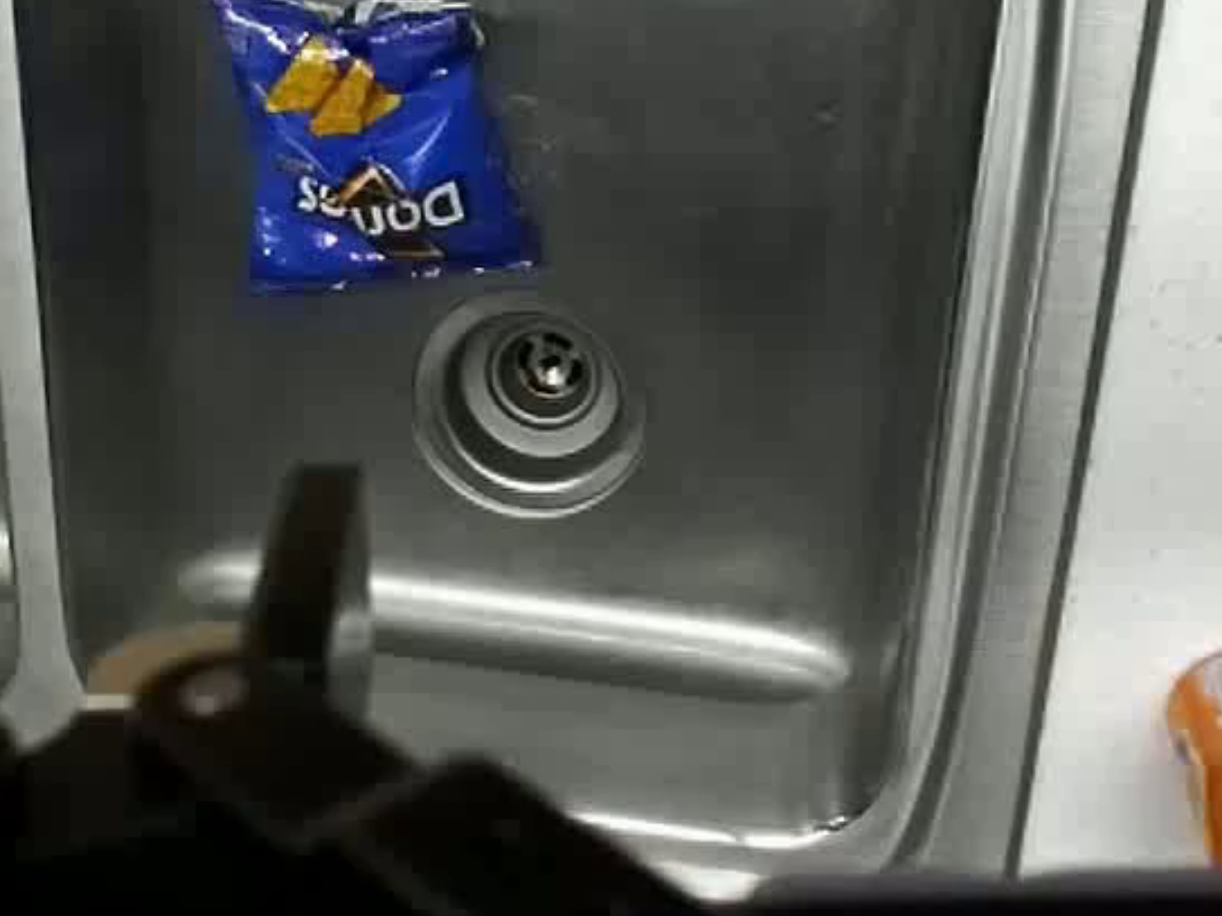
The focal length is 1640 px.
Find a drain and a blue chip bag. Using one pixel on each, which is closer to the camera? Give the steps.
Drain: at (529, 415), depth ≈ 80.5 cm
Blue chip bag: at (388, 201), depth ≈ 70.4 cm
Compare the depths: 70.4 < 80.5
Closer: blue chip bag
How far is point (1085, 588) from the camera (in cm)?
61.1
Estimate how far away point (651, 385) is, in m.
0.761
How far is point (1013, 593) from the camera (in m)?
0.616
